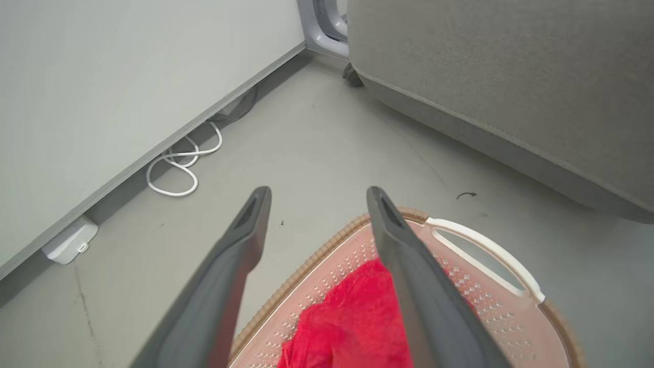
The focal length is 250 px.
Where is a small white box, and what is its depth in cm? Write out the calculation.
Position in the image: (69, 240)
Opposite edges: (63, 230), (81, 252)
Apparent span = sqrt((81 - 63)^2 + (252 - 230)^2) = 28 px
True span ≈ 5.5 cm
Depth = focal length * true span / apparent span = 250 * 5.5 / 28 = 49.1 cm
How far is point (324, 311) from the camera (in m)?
0.287
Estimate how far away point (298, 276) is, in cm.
24.8
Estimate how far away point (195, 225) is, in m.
0.481
